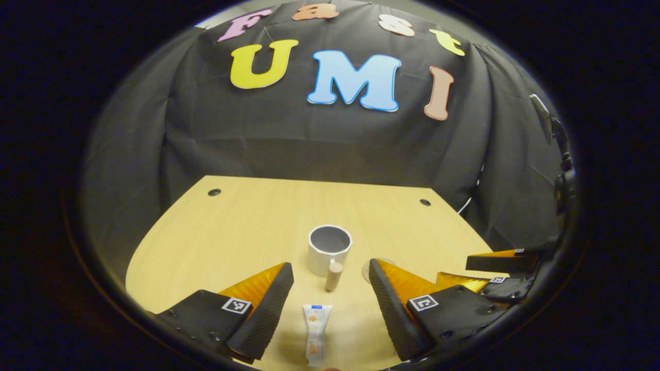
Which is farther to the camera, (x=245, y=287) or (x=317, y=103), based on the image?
(x=317, y=103)

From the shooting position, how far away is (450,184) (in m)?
0.714

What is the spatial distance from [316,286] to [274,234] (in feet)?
0.621

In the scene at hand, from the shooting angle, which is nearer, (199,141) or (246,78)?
(246,78)

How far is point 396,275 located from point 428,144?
0.727 m

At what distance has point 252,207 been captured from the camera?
48.7cm

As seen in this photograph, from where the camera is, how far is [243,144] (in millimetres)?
639

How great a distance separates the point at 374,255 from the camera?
37.0cm

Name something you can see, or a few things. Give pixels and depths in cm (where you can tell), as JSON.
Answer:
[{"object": "white cup", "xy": [330, 242], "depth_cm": 32.4}, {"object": "toothpaste tube", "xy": [316, 332]}, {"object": "wooden handle", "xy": [333, 275], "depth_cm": 21.9}, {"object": "wooden table", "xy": [232, 236], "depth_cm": 35.7}]

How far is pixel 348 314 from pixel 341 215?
34.0 centimetres

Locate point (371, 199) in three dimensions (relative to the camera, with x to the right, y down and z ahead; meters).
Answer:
(0.163, 0.038, 0.631)

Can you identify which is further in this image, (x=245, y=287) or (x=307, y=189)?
(x=307, y=189)

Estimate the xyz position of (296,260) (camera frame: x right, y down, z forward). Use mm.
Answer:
(-75, 175, 332)

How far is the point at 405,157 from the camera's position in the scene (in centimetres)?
67.1

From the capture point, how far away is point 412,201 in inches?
25.67

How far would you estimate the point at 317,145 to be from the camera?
65.1cm

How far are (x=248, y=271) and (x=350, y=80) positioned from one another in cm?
74.9

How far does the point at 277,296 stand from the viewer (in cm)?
9.2
